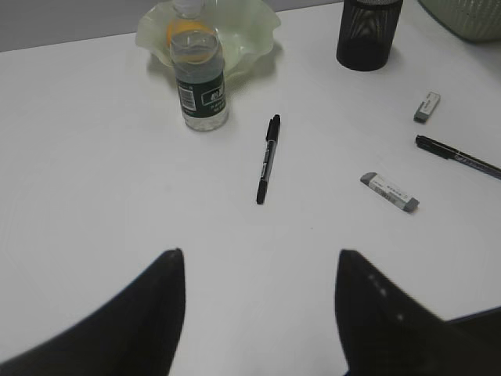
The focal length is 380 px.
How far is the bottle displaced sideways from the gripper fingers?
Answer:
Left: 0.065m
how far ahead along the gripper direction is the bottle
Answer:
0.346m
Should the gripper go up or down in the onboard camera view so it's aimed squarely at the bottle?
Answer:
Up
